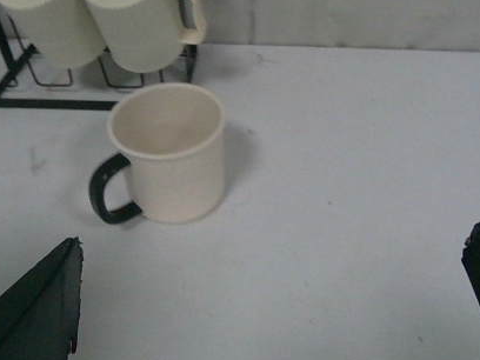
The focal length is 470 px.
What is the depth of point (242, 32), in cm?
59.2
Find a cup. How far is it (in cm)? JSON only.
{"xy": [166, 126], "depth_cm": 43.2}
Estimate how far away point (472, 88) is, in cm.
52.4
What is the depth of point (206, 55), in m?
0.597
